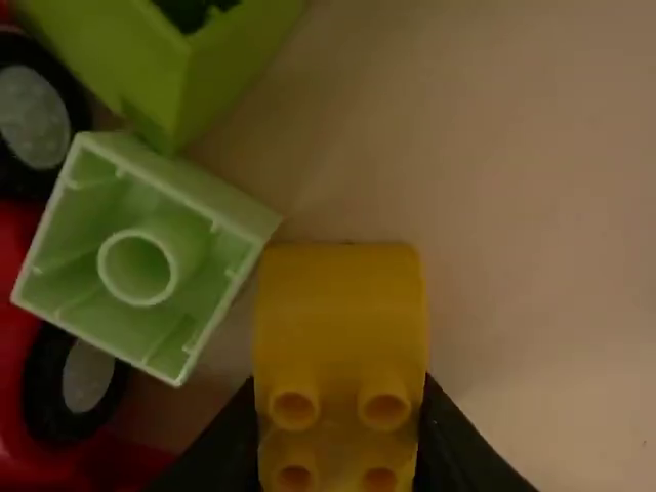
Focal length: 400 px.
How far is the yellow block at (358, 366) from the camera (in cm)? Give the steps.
Physical size ~ 3.0 cm
Edge pixels: (253, 366), (426, 366)
Apparent size = 426 - 253 = 173 px
Depth = focal length * physical size / apparent size = 400 * 3.0 / 173 = 6.9 cm
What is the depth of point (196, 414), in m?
0.10
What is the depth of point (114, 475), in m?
0.09
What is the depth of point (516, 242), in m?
0.08
